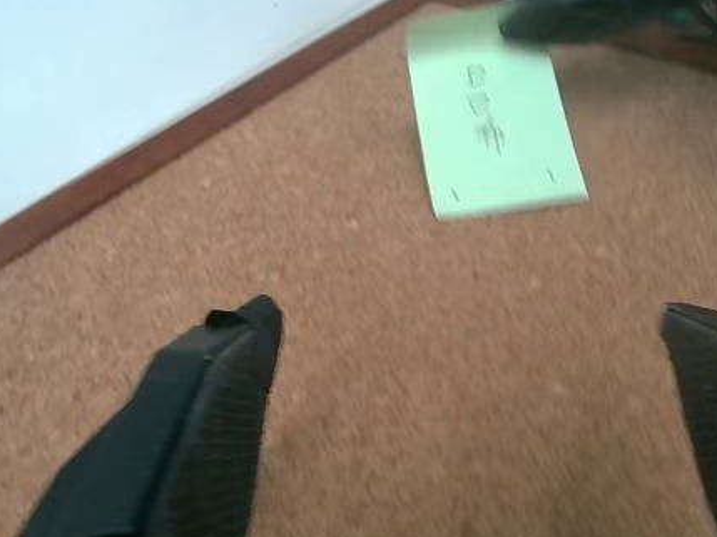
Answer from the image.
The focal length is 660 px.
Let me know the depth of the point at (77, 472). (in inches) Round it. 3 inches.
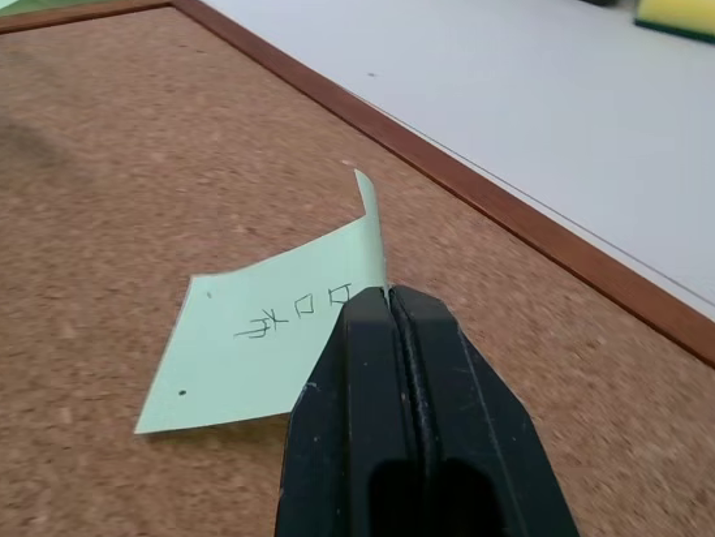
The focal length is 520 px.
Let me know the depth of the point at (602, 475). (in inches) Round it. 5 inches.
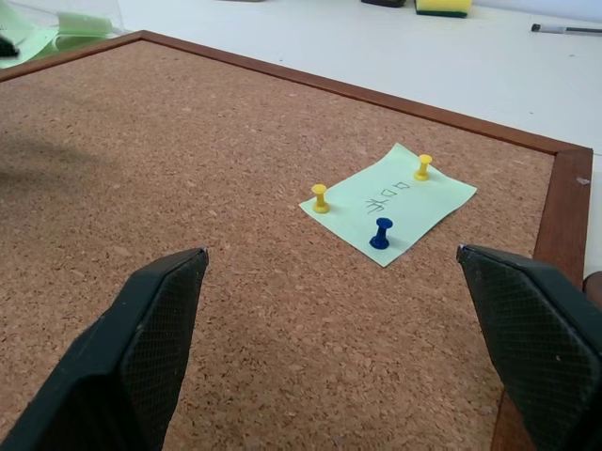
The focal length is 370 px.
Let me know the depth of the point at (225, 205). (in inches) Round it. 7 inches.
